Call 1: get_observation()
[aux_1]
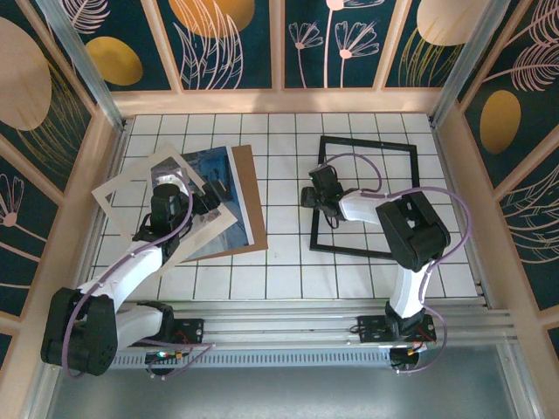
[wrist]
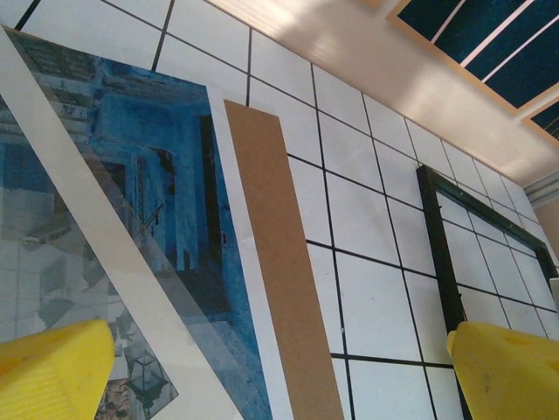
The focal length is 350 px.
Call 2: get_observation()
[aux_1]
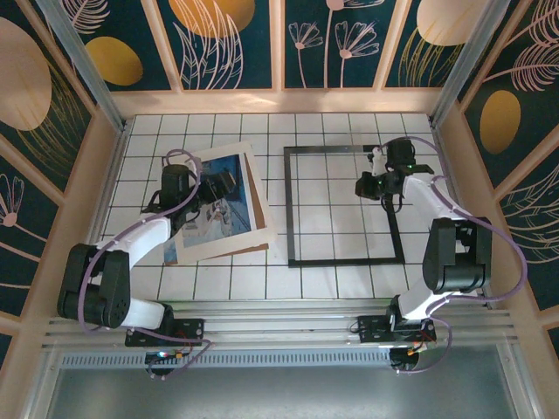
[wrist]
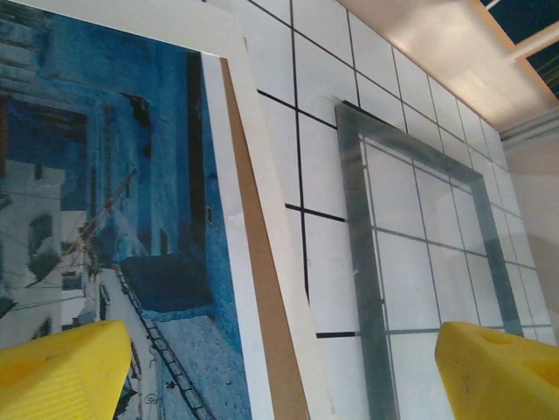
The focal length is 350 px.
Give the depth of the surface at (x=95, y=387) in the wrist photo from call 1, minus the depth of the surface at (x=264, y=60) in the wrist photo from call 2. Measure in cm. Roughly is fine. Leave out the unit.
-23

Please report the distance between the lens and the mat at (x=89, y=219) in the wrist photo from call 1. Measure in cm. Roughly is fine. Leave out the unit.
22

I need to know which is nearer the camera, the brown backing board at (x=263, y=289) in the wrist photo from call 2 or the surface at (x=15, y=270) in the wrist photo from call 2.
surface at (x=15, y=270) in the wrist photo from call 2

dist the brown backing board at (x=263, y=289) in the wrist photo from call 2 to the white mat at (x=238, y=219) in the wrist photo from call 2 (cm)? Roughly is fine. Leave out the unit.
5

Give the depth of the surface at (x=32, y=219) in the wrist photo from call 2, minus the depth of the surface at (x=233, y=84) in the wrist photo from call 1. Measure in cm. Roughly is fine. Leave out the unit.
-21

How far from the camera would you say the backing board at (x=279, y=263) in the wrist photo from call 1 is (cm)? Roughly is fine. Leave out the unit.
29

